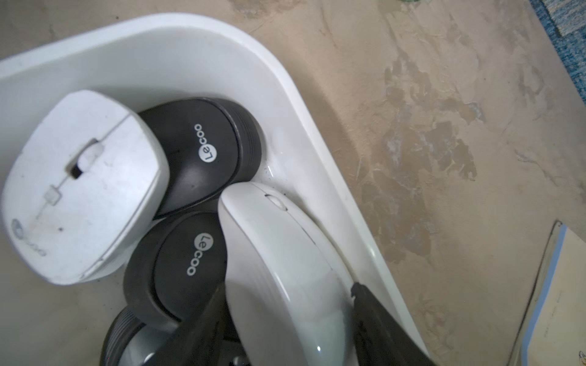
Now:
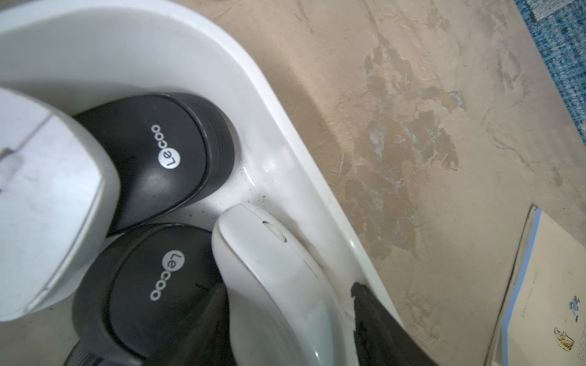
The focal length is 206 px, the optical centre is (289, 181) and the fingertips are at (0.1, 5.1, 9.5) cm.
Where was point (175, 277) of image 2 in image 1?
[206, 256]
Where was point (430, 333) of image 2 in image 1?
[444, 343]
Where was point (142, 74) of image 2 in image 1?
[190, 82]
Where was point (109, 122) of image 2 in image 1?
[161, 121]
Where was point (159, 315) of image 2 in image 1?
[196, 288]
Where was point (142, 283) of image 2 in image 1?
[180, 260]
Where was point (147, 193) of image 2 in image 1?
[187, 183]
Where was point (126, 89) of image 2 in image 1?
[176, 93]
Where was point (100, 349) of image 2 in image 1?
[145, 316]
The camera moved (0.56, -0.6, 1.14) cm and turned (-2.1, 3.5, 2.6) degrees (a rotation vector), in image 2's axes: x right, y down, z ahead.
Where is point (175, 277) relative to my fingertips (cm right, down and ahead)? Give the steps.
Same point in image 1: (206, 256)
Lens distortion: small
With the camera's turn undone = (206, 256) rotated by (2.1, -3.5, -2.6) degrees = (196, 253)
Shift in y = 253 - 277 = -24 px
Pixels from centre = 253 - 181 = 72 px
Depth = (focal length × move down - pixels from centre × move ahead) / shift = (206 × (-0.6) - 72 × 1.14) / (-24) = (-123.6 - 82.08) / (-24) = -205.68 / (-24) = 8.6 cm
Right of the camera ≈ -4.7 cm
Down from the camera ≈ 3.8 cm
Offset = (right, down, depth) - fingertips = (-4.7, 3.8, 8.6) - (0.1, 5.1, 9.5) = (-4.8, -1.3, -0.9) cm
Between the fingers? maybe
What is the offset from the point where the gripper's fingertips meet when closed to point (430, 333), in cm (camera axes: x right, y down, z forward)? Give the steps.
Same point in image 1: (444, 343)
Lens distortion: small
With the camera's turn undone = (444, 343) rotated by (2.1, -3.5, -2.6) degrees = (428, 318)
Shift in y = 318 - 333 = -15 px
Pixels from centre = 318 - 181 = 137 px
Depth = (focal length × move down - pixels from centre × move ahead) / shift = (206 × (-0.6) - 137 × 1.14) / (-15) = (-123.6 - 156.18) / (-15) = -279.78 / (-15) = 18.7 cm
Right of the camera ≈ 12.9 cm
Down from the camera ≈ 12.9 cm
Offset = (right, down, depth) - fingertips = (12.9, 12.9, 18.7) - (0.1, 5.1, 9.5) = (12.8, 7.8, 9.2) cm
Between the fingers? no
